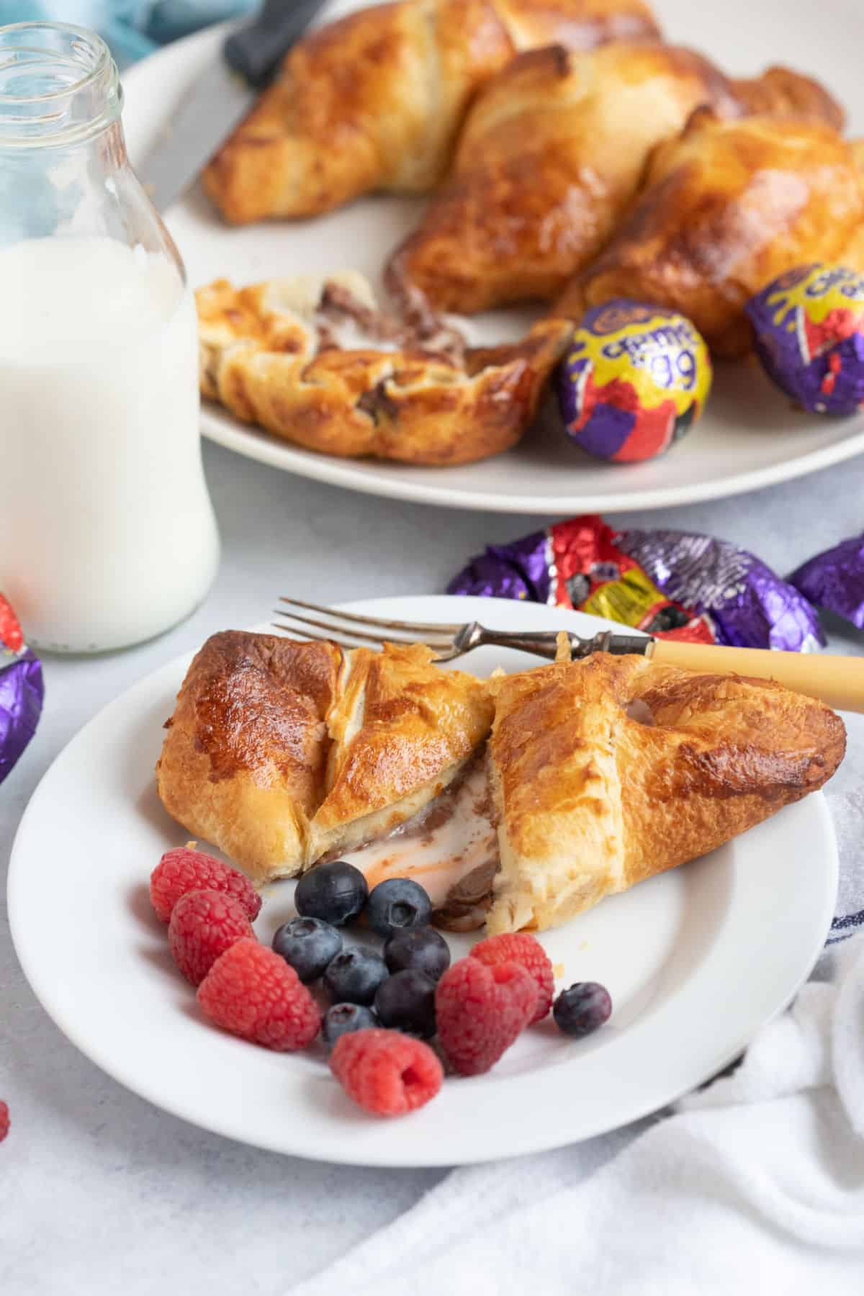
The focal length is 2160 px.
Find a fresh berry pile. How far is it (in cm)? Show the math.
Position in the image: (358, 978)
Opposite edges: (155, 910), (601, 1024)
Span in the image = sqrt((601 - 155)**2 + (1024 - 910)**2) = 460 px
Physical span ~ 9.9 cm
Depth = focal length * physical span / span in the image = 2160 * 9.9 / 460 = 46.5 cm
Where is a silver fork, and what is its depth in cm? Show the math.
Position in the image: (447, 634)
Opposite edges: (276, 623), (646, 649)
Span in the image = sqrt((646 - 276)**2 + (649 - 623)**2) = 371 px
Physical span ~ 9.6 cm
Depth = focal length * physical span / span in the image = 2160 * 9.6 / 371 = 55.9 cm
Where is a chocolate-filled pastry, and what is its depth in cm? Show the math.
Position in the image: (432, 766)
Opposite edges: (162, 761), (825, 777)
Span in the image = sqrt((825 - 162)**2 + (777 - 761)**2) = 663 px
Physical span ~ 15.7 cm
Depth = focal length * physical span / span in the image = 2160 * 15.7 / 663 = 51.1 cm
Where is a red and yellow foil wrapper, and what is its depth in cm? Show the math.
Position in the image: (648, 583)
Opposite edges: (477, 555), (816, 615)
Span in the image = sqrt((816 - 477)**2 + (615 - 555)**2) = 344 px
Physical span ~ 9.5 cm
Depth = focal length * physical span / span in the image = 2160 * 9.5 / 344 = 59.7 cm
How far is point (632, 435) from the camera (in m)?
0.623
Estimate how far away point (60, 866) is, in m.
0.504
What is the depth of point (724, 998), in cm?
46.8
